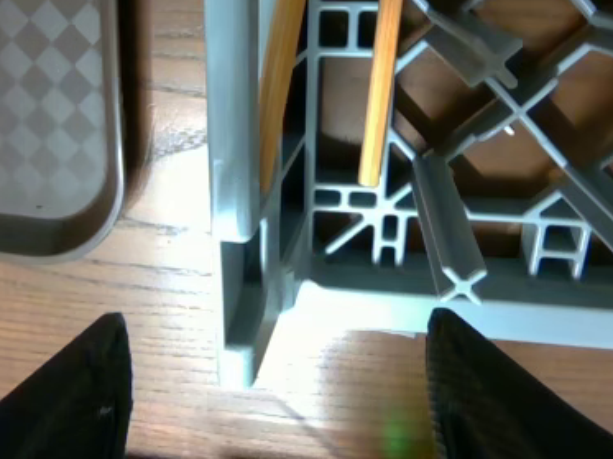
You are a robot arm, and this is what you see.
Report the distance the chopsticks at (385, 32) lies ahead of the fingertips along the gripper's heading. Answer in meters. 0.107 m
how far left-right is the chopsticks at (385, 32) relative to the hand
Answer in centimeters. Right 3.4 cm
